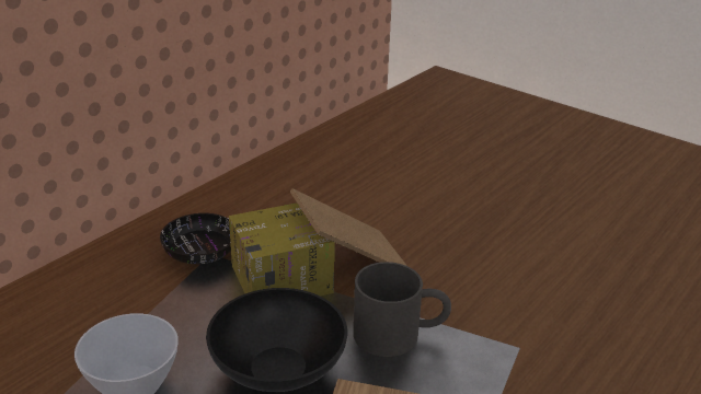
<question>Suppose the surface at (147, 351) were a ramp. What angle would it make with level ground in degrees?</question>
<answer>61 deg</answer>
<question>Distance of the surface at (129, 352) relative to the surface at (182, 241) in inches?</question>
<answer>9.4in</answer>
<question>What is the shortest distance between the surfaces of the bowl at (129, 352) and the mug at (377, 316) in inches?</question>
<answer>8.1in</answer>
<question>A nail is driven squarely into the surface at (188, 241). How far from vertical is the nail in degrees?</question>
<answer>0 deg</answer>
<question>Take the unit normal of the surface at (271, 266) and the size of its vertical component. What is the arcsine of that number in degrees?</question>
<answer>0 deg</answer>
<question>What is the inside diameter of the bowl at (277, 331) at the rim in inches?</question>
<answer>5.9in</answer>
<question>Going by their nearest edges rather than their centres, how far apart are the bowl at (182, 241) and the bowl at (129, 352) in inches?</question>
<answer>6.3in</answer>
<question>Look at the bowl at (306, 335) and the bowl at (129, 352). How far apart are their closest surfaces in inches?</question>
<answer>1.2in</answer>
